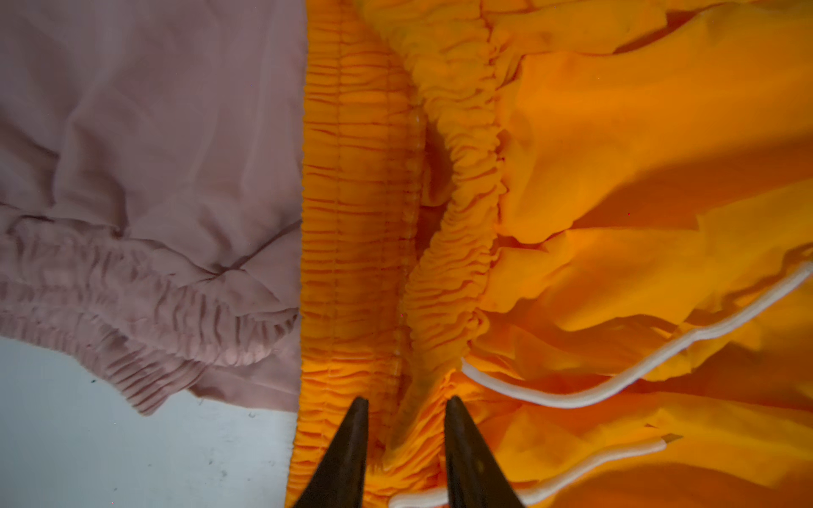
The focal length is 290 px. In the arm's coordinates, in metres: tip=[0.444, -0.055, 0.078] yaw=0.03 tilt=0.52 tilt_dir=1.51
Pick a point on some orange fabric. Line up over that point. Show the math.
Orange fabric: at (622, 119)
Spot straight below the gripper: (400, 390)
Offset right in the picture: about 0.097 m
Offset up in the picture: about 0.104 m
Picture right, in the arm's axes = (cos(yaw), sin(yaw)) = (cos(0.03), sin(0.03)) = (1.000, 0.030)
Picture up, in the arm's axes = (-sin(yaw), cos(yaw)) = (-0.030, 1.000)
Move = offset right * picture right + offset up * picture up = 0.097 * (1.000, 0.030) + 0.104 * (-0.030, 1.000) = (0.094, 0.107) m
Target = tip + move = (0.444, -0.055) + (0.094, 0.107) = (0.538, 0.052) m
Length of the move = sqrt(0.094^2 + 0.107^2) = 0.142 m
Lined up before moving (within 0.02 m)? 0.142 >= 0.02, so no
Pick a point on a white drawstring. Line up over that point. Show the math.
White drawstring: at (585, 466)
Spot straight below the gripper: (400, 390)
Offset right in the picture: about 0.090 m
Offset up in the picture: about -0.045 m
Picture right, in the arm's axes = (cos(yaw), sin(yaw)) = (cos(0.03), sin(0.03)) = (1.000, 0.030)
Picture up, in the arm's axes = (-sin(yaw), cos(yaw)) = (-0.030, 1.000)
Move = offset right * picture right + offset up * picture up = 0.090 * (1.000, 0.030) + (-0.045) * (-0.030, 1.000) = (0.091, -0.042) m
Target = tip + move = (0.444, -0.055) + (0.091, -0.042) = (0.535, -0.097) m
Length of the move = sqrt(0.091^2 + (-0.042)^2) = 0.100 m
Lined up before moving (within 0.02 m)? 0.100 >= 0.02, so no
